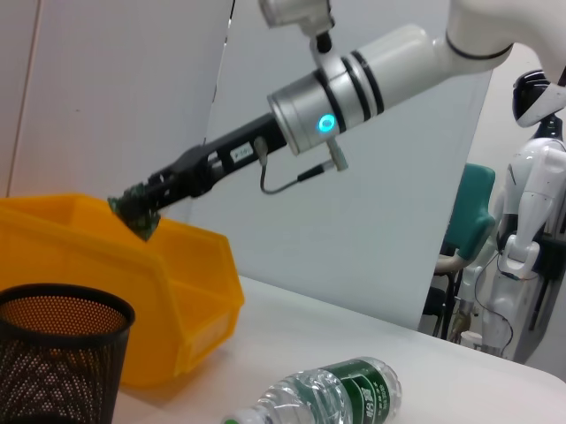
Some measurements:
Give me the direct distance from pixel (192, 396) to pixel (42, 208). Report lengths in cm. 24.0 centimeters
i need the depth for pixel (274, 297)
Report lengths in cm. 80.5 centimeters
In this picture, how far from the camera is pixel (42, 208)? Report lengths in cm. 54.3 centimeters
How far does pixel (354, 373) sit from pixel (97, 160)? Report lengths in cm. 37.7 centimeters
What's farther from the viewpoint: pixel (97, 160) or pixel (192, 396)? pixel (97, 160)
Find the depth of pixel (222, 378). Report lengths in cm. 51.2 centimeters
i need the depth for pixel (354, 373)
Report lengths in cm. 44.5 centimeters
